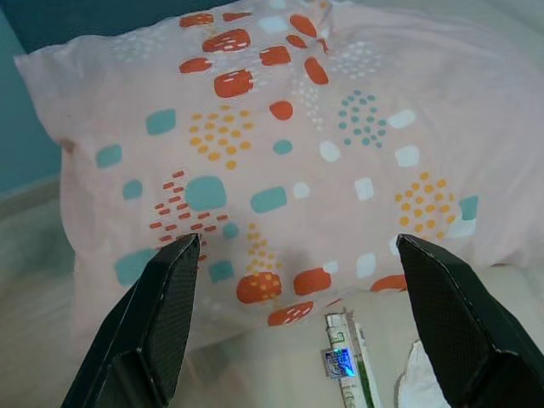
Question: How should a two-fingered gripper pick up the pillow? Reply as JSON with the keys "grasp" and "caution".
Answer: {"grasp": "pinch a fold of the fabric near an edge or corner and lift slowly", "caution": "it is soft and may sag or slip, so keep a firm hold"}

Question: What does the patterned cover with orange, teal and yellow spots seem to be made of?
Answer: Soft woven fabric, perhaps cotton

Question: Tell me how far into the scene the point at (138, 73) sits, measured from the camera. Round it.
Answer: ~13 inches

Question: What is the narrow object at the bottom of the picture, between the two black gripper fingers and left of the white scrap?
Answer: A thin white and green wrapper

